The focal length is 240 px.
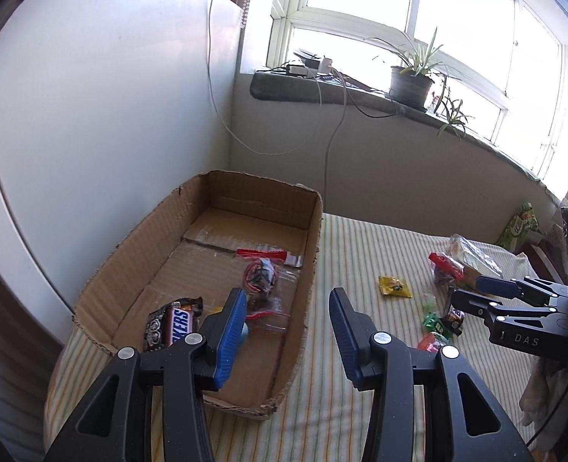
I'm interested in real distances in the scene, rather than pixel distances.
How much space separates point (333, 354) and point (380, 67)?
1472mm

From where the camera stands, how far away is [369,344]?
2.90 inches

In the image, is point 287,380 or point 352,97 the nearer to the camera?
point 287,380

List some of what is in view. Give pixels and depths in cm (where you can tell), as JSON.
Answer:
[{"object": "potted plant", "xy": [410, 82], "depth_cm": 51.0}, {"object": "red strip", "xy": [263, 254]}, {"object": "green carton", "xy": [521, 224]}, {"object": "cardboard box", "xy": [312, 247]}]

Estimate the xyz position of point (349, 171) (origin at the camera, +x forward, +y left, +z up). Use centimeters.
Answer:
(66.7, -19.6, 17.8)

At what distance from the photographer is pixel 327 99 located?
0.56 m

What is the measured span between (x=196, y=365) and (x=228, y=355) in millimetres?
14

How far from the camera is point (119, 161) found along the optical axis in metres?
0.23

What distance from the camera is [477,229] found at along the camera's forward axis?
0.73 m

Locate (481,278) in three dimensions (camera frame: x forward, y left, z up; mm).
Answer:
(187, -216, -52)

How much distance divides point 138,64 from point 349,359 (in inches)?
13.82

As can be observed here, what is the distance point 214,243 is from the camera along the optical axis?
10.99 inches

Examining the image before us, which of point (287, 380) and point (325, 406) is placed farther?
point (325, 406)

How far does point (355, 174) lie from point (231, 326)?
0.66 meters

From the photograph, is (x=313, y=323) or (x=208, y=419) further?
(x=313, y=323)

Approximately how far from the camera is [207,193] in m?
0.33

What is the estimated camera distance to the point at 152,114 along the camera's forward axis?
27.2 centimetres

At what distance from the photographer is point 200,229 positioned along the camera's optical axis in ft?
0.97
